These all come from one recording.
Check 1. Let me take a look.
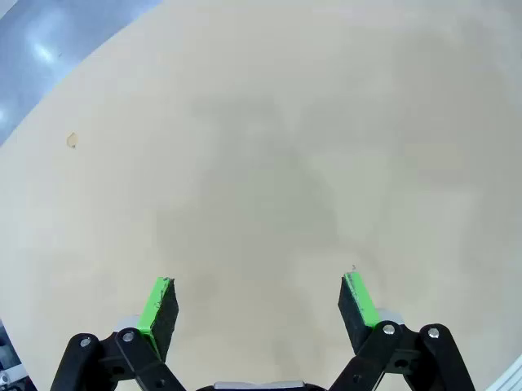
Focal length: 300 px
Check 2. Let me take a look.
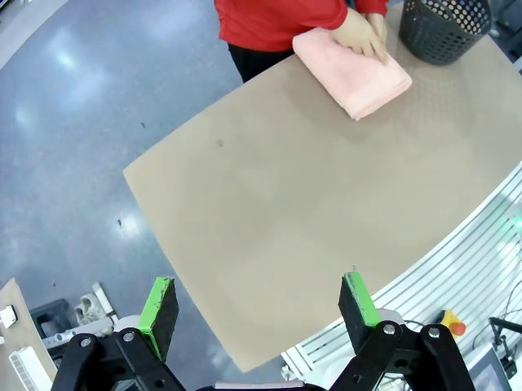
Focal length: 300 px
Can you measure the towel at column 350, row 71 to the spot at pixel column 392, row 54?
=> Best guess: 19.4 cm.
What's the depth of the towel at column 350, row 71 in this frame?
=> It's 62.3 cm away.
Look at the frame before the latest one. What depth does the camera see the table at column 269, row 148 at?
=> I'd estimate 26.4 cm.
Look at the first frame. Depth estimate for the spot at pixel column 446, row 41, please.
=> Close to 26.0 cm.
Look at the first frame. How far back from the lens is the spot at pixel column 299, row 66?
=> That's 27.2 cm.
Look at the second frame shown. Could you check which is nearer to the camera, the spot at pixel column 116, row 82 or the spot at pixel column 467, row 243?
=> It's the spot at pixel column 467, row 243.
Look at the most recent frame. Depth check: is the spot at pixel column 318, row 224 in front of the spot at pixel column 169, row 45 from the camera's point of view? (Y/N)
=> Y
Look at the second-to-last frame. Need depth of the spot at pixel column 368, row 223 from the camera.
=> Close to 24.7 cm.
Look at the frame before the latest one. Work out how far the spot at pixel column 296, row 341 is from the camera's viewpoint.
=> Roughly 24.1 cm from the viewpoint.
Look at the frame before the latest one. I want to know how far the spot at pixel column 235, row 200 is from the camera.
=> About 26.2 cm from the camera.
